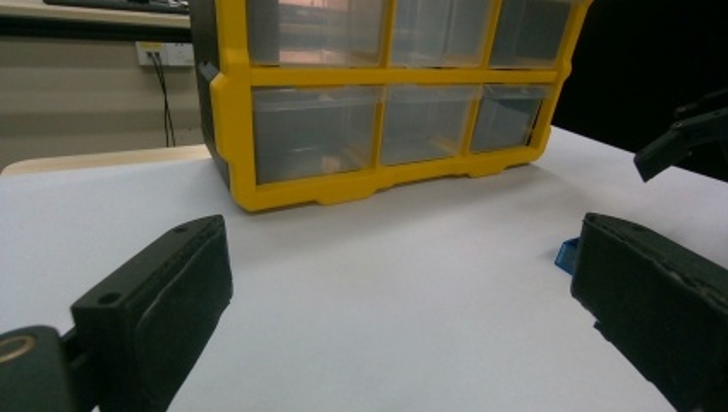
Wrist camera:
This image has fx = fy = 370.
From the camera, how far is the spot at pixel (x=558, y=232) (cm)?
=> 34.4
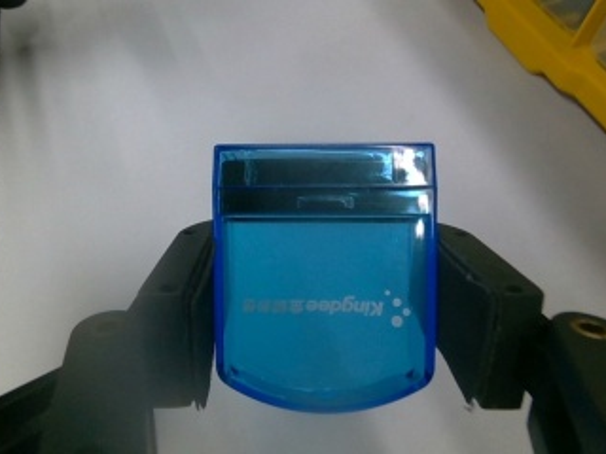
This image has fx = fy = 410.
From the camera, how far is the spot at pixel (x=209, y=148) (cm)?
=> 25.4
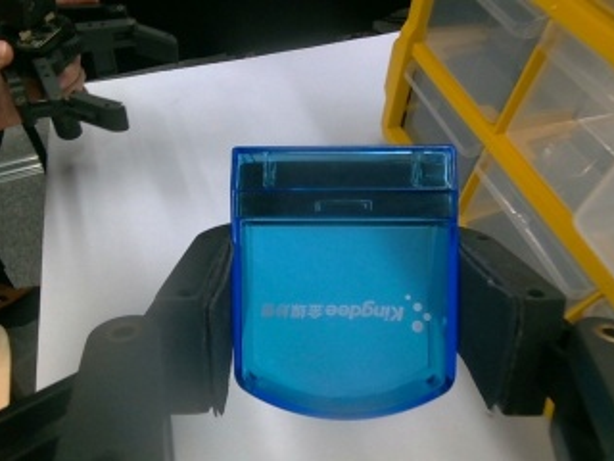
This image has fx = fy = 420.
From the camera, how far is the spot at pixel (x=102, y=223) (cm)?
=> 38.6
